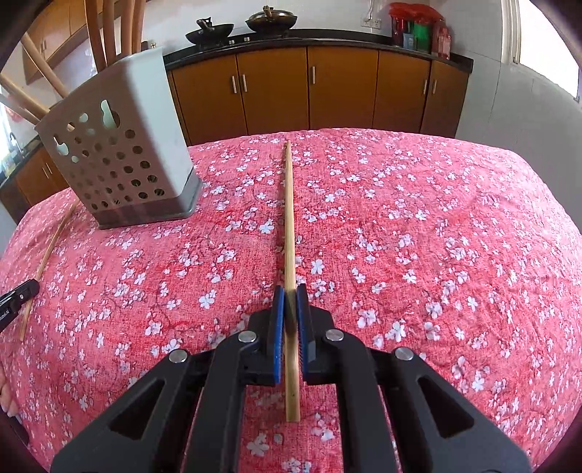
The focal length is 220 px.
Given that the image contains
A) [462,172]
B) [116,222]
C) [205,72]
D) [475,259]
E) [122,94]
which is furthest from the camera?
[205,72]

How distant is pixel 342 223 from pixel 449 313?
10.0 cm

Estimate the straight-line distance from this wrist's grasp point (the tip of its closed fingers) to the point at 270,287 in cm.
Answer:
1.5

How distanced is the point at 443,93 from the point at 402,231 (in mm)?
1576

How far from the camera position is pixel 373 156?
228mm

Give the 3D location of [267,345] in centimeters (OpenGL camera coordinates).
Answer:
(-0.8, -3.7, -6.9)

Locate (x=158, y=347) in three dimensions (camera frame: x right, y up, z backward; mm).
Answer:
(-79, -67, -107)

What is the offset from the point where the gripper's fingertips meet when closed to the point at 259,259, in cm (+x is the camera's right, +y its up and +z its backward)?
(-2.2, 2.1, -1.9)

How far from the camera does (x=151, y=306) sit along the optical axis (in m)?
0.12

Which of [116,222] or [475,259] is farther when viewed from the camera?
[116,222]

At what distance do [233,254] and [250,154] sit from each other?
138 mm

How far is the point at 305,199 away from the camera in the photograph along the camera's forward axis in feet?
0.60

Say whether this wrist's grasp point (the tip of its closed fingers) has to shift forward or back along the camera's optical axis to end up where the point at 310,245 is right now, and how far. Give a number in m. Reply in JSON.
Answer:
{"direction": "forward", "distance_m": 0.023}

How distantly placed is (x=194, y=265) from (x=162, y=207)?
67 mm

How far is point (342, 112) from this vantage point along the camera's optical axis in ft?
3.84

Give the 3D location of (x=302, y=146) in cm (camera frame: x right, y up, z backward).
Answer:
(1.4, 10.5, -24.6)

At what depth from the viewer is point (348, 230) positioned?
159mm

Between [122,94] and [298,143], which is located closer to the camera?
[122,94]

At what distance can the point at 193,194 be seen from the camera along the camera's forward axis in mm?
191

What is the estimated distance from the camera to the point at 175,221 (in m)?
0.18

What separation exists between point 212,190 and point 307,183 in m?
0.09

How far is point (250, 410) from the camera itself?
8.6 centimetres

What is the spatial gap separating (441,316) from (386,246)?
6.2 centimetres

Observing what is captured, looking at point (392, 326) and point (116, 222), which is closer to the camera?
point (392, 326)

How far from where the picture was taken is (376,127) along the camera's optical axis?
1250mm

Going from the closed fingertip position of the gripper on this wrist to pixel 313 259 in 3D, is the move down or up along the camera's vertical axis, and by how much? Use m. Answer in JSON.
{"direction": "up", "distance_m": 0.022}

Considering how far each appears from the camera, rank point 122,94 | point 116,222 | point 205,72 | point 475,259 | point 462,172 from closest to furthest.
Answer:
1. point 122,94
2. point 475,259
3. point 116,222
4. point 462,172
5. point 205,72
